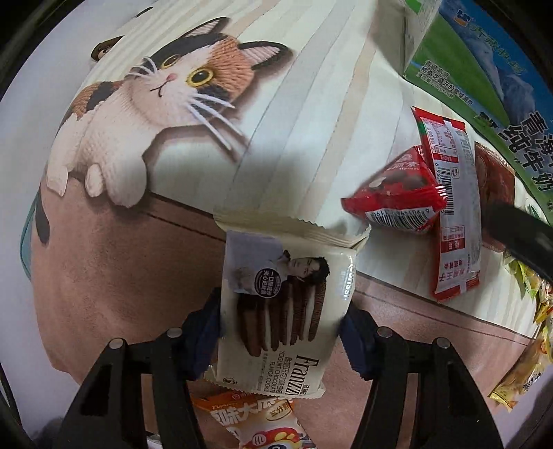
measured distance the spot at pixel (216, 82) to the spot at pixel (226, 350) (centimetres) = 14.0
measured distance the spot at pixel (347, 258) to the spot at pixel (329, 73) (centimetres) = 11.2
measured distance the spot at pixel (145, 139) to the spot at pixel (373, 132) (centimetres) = 12.6
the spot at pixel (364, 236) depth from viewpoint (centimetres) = 9.6
